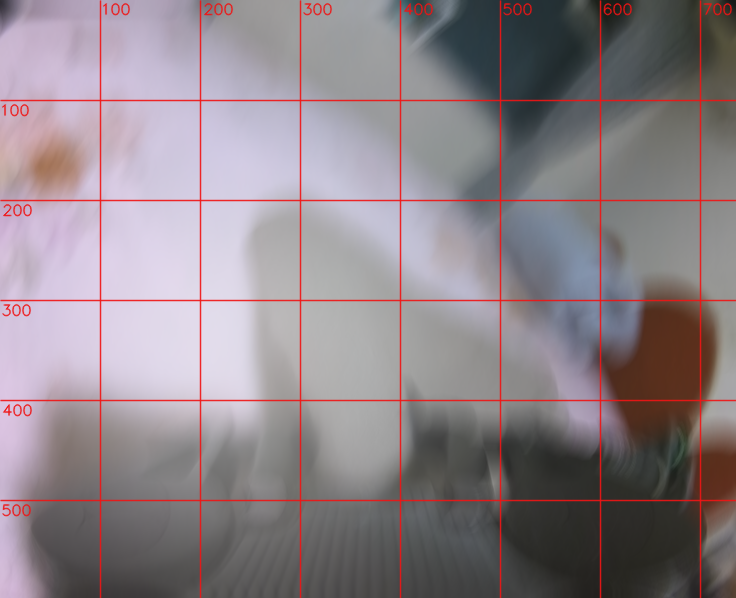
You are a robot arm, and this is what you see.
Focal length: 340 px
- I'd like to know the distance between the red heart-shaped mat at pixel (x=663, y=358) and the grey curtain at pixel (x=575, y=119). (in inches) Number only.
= 47.6
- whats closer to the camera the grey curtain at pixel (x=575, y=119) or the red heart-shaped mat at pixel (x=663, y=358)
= red heart-shaped mat
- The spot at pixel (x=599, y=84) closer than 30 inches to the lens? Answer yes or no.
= No.
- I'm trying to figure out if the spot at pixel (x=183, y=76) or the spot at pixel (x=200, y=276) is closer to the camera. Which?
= spot at pixel (x=200, y=276)
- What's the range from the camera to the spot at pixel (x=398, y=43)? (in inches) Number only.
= 44.4
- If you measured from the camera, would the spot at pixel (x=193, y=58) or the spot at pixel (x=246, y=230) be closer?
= spot at pixel (x=246, y=230)
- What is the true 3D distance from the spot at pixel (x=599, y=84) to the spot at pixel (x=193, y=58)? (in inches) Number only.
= 70.4
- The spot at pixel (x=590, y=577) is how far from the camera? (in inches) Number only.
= 1.4
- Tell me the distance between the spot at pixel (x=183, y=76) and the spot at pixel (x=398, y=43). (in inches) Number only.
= 48.1
